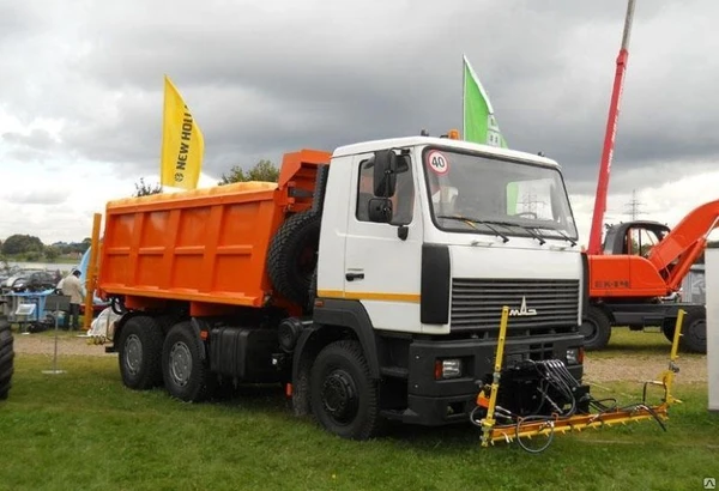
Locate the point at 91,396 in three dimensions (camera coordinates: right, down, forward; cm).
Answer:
(-334, 189, 997)

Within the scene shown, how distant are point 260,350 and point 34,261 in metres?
55.5

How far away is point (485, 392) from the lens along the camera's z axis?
6.52 metres

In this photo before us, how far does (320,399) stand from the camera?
301 inches

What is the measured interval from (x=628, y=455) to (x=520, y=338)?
135 centimetres

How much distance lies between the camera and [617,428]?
8.11 meters

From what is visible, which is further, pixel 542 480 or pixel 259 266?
pixel 259 266

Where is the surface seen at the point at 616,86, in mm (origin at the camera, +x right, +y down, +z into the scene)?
(5948, -3674, 18516)

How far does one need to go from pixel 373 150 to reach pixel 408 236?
1042 mm

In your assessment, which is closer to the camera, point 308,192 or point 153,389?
point 308,192

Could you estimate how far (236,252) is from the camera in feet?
29.1

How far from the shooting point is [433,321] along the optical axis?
6492mm

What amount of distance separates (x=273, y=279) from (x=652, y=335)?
1506 centimetres

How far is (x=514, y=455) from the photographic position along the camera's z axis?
6.79m

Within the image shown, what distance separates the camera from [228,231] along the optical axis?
29.8ft

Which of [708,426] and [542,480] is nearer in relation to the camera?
[542,480]

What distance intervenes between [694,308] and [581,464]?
10.9m

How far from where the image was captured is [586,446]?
23.9ft

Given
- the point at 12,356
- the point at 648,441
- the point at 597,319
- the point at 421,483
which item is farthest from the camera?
the point at 597,319

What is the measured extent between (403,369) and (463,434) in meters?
1.43

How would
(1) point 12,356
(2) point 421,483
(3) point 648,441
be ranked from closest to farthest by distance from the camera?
(2) point 421,483 < (3) point 648,441 < (1) point 12,356

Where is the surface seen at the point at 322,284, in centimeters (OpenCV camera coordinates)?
(-35, 37, 762)

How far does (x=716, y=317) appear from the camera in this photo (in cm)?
841
